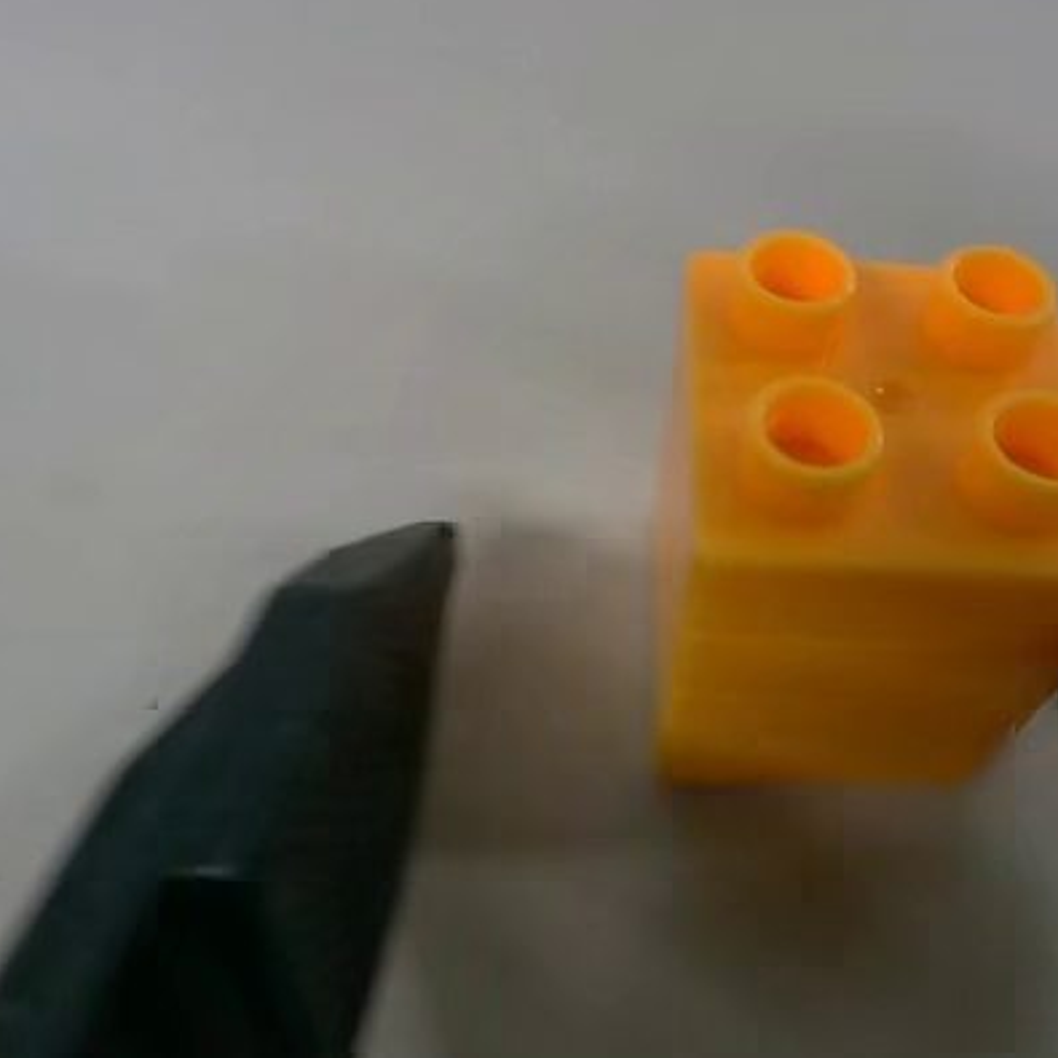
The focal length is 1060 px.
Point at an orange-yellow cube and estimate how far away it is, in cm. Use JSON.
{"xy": [895, 537], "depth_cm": 7.5}
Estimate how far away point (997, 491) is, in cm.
7.4
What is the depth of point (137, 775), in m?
0.064
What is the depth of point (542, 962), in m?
0.084
